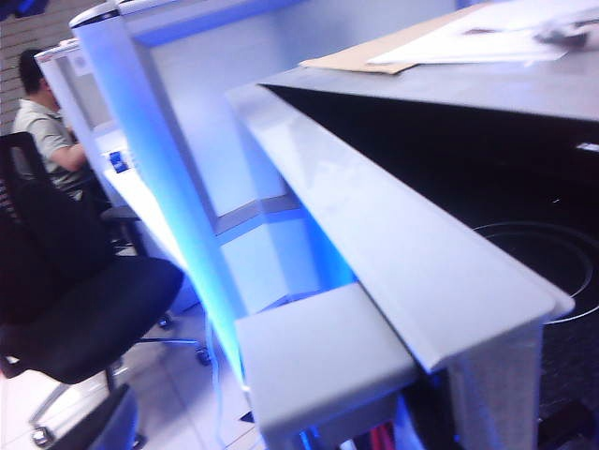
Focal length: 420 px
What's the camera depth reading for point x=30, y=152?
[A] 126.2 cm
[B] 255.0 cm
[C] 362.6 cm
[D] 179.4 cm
A

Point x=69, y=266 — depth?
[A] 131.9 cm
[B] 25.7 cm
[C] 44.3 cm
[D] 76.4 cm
A

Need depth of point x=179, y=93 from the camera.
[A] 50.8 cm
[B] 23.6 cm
A

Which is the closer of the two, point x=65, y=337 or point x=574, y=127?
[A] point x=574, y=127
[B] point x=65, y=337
A

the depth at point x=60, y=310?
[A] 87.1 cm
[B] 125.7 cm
B

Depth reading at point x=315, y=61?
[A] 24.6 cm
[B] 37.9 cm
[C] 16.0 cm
B

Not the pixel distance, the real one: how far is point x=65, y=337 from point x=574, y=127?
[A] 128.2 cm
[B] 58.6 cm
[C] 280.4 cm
A

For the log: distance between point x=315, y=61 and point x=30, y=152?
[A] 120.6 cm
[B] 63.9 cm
A

